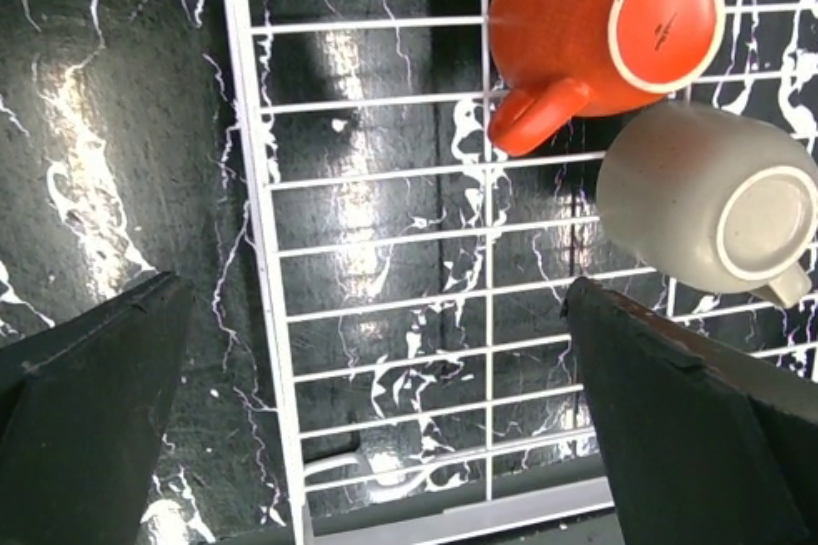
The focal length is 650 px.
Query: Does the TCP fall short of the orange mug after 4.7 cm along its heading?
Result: Yes
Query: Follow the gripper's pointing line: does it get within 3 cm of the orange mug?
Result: No
